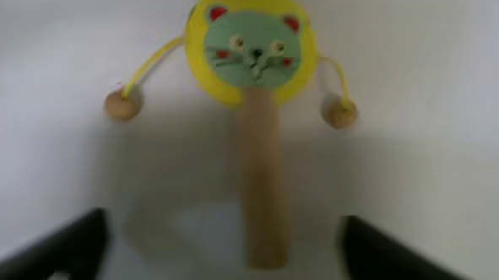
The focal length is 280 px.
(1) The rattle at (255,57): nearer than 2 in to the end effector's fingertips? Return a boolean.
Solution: false
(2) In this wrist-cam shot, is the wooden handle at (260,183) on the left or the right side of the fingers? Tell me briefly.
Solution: From what I can see, right.
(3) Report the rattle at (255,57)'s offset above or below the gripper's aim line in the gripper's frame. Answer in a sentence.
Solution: You'd move 1.9 in up.
